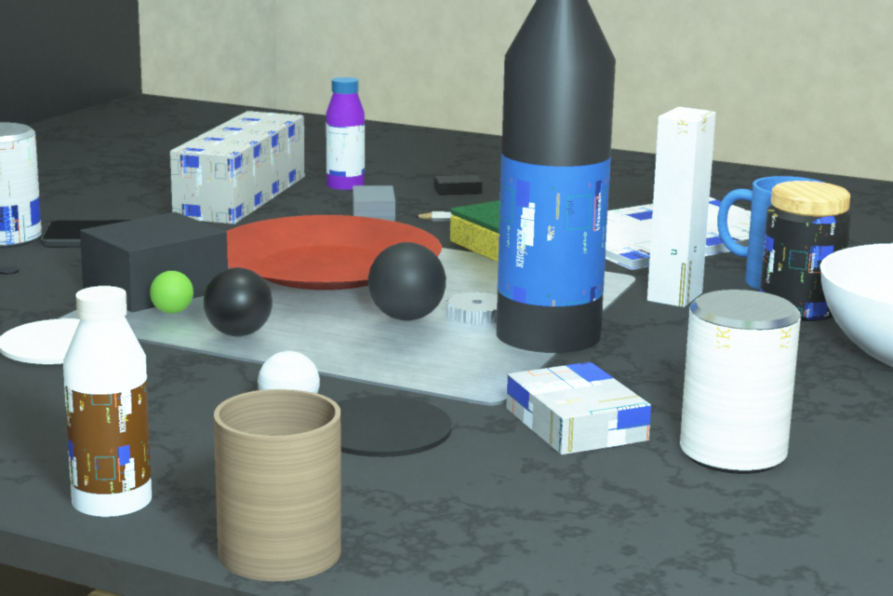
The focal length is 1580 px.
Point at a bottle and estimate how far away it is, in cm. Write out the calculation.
Position in the image: (345, 136)
Edge pixels: (345, 77), (345, 189)
Size in the image = 189 - 77 = 112 px
True size ≈ 12.5 cm
Distance = focal length × true size / size in the image = 1580 × 12.5 / 112 = 176.3 cm
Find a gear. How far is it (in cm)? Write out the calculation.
Position in the image: (473, 307)
Edge pixels: (445, 307), (496, 308)
Size in the image = √((496 - 445)² + (308 - 307)²) = 51 px
True size ≈ 4.3 cm
Distance = focal length × true size / size in the image = 1580 × 4.3 / 51 = 133.2 cm
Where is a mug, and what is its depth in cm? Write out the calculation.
Position in the image: (278, 483)
Edge pixels: (276, 389), (278, 580)
Size in the image = √((278 - 276)² + (580 - 389)²) = 191 px
True size ≈ 11.6 cm
Distance = focal length × true size / size in the image = 1580 × 11.6 / 191 = 96.0 cm
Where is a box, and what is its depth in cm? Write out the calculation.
Position in the image: (578, 408)
Edge pixels: (516, 416), (642, 399)
Size in the image = √((642 - 516)² + (416 - 399)²) = 127 px
True size ≈ 9.4 cm
Distance = focal length × true size / size in the image = 1580 × 9.4 / 127 = 116.9 cm
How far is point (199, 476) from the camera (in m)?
1.06
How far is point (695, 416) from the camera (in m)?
1.08
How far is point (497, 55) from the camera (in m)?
4.40
